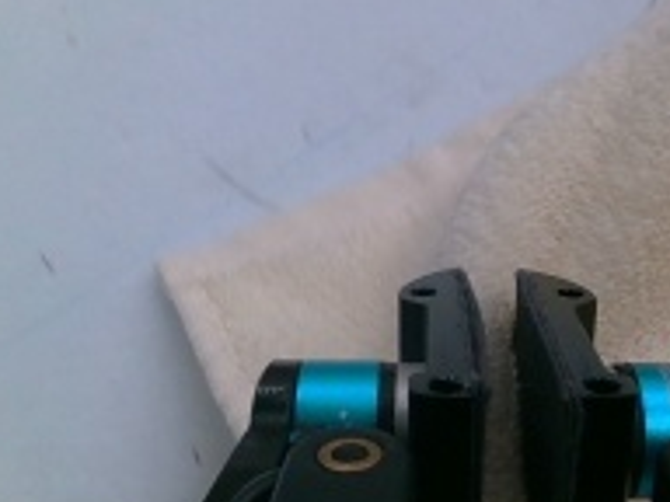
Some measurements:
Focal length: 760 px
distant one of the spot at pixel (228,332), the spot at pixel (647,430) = The spot at pixel (228,332).
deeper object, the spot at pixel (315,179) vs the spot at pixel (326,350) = The spot at pixel (315,179).
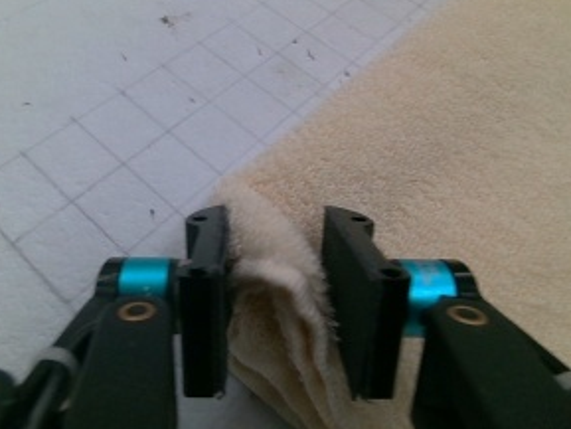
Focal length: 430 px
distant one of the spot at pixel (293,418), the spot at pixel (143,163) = The spot at pixel (143,163).
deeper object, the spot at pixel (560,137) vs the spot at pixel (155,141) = The spot at pixel (560,137).
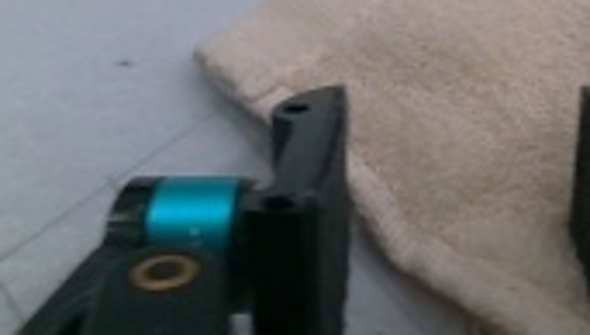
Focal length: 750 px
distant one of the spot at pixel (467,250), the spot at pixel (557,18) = The spot at pixel (557,18).
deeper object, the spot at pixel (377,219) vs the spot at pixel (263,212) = The spot at pixel (377,219).
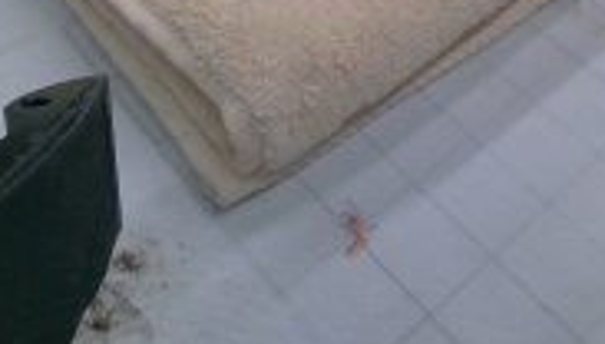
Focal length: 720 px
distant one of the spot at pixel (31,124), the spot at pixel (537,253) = The spot at pixel (537,253).
